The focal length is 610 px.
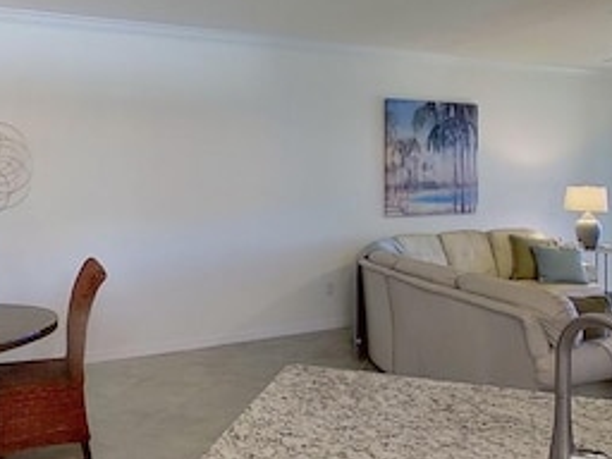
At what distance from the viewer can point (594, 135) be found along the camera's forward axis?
7042 mm

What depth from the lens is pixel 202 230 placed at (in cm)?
495

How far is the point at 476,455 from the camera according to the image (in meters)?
1.23

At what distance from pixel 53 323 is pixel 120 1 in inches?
84.4

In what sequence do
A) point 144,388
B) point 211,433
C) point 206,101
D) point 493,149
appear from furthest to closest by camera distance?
point 493,149 > point 206,101 > point 144,388 > point 211,433

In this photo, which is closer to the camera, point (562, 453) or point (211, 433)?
point (562, 453)

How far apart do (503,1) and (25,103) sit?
336 cm

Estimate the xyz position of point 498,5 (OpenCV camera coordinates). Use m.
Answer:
(1.29, -1.52, 4.06)

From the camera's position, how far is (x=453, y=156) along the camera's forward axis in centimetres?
613

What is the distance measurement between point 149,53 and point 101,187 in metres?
1.09

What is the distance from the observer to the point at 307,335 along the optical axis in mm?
5421

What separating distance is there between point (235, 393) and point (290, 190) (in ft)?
6.22

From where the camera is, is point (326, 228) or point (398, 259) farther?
point (326, 228)

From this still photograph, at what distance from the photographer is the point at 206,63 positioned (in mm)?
4814

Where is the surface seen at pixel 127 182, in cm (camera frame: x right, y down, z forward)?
(-137, -37, 463)

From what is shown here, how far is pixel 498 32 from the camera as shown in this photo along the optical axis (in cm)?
489

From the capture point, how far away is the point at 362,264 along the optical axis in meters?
4.72

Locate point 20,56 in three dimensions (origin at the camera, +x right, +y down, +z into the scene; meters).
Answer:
(-2.03, -1.24, 4.16)

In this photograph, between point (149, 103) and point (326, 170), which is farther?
point (326, 170)

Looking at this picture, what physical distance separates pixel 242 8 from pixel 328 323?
288 centimetres

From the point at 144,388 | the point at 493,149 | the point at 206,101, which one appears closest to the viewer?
the point at 144,388

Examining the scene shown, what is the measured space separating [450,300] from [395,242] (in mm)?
1677

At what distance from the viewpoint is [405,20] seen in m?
4.45
